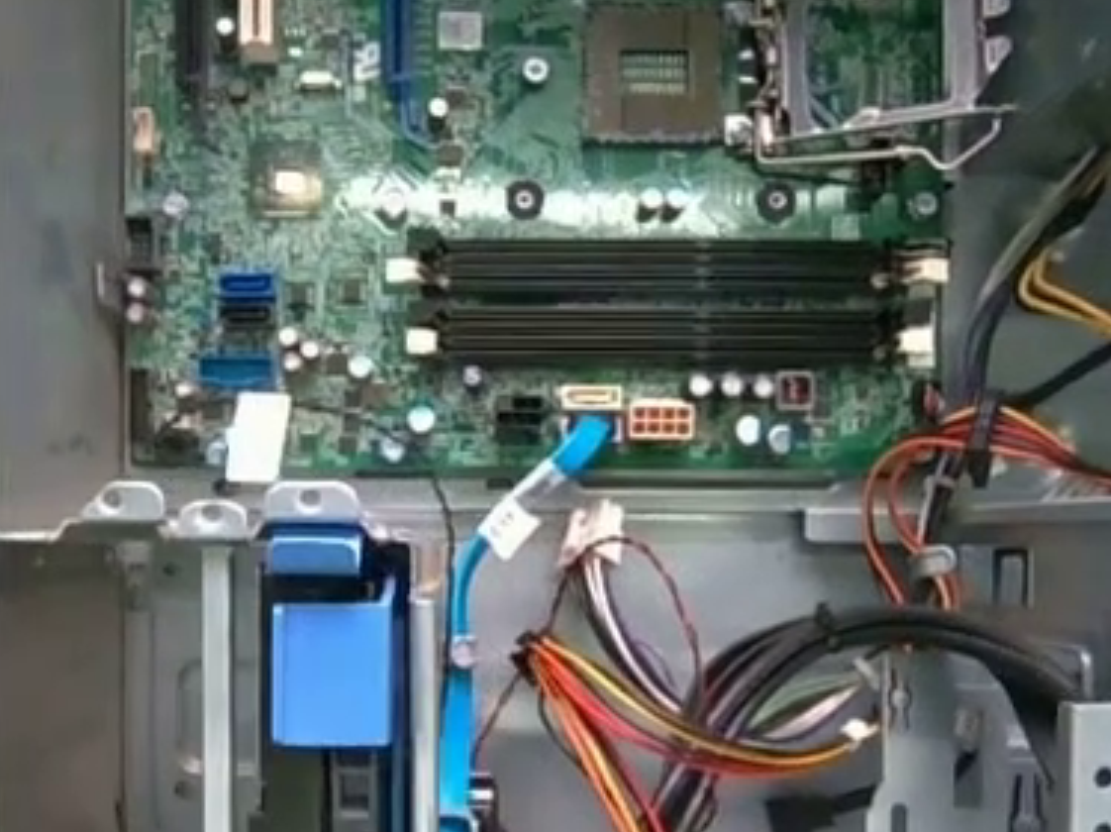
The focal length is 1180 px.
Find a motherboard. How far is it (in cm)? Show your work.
Location: (527, 132)
Endpoints: (129, 157), (955, 157)
Apparent size = 955 - 129 = 826 px
Physical size ≈ 24.2 cm
Distance from the camera = focal length × physical size / apparent size = 1180 × 24.2 / 826 = 34.6 cm
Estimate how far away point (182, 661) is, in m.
0.370
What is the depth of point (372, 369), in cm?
34.8
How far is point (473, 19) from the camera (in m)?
0.350
